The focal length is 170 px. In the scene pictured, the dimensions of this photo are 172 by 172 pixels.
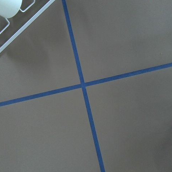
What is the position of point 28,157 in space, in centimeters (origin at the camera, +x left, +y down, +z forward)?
(13.8, 17.2, 40.1)

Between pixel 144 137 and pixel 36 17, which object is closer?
pixel 144 137

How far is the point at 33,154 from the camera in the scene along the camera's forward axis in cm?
40.1

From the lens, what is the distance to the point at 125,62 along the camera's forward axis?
1.368 ft

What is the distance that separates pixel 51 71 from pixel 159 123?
290 mm

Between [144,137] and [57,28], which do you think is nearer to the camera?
[144,137]

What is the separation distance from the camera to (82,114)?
1.337 feet

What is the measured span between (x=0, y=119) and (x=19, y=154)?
0.097m

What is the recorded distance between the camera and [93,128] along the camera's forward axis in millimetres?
404

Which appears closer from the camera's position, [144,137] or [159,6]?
[144,137]

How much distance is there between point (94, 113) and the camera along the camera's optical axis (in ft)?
1.337

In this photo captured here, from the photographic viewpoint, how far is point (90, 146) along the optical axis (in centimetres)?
40.1

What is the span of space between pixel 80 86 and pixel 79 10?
196 millimetres

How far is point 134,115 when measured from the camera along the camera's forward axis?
0.405m

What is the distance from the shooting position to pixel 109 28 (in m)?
0.425

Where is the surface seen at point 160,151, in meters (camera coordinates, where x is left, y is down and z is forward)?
(-0.176, 0.156, 0.397)

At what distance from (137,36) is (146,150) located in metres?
0.279

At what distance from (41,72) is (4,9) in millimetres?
156

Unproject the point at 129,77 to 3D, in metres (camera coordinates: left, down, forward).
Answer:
(-0.107, -0.020, 0.413)

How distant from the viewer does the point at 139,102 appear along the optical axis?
1.337ft

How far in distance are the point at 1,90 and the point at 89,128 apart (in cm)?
23.6
